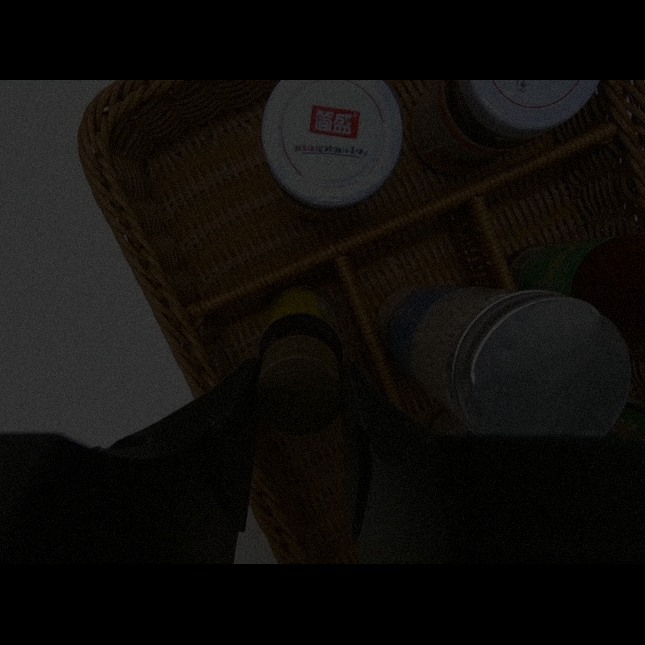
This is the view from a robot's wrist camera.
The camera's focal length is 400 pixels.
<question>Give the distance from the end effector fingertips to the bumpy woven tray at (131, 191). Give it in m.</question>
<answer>About 0.153 m.</answer>
